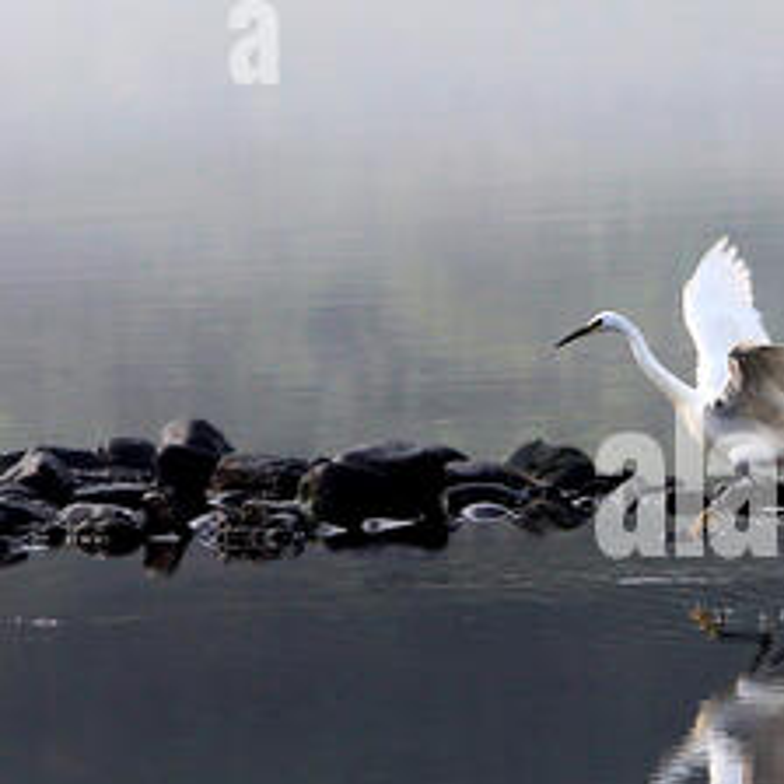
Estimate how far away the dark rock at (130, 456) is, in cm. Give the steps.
Opposite edges: (99, 448), (154, 455)
True span ≈ 37.4 cm
Apparent span = √((154 − 99)² + (455 − 448)²) = 55 px
Focal length ≈ 3320 px
Depth = focal length × true span / apparent span = 3320 × 37.4 / 55 = 2257.6 cm
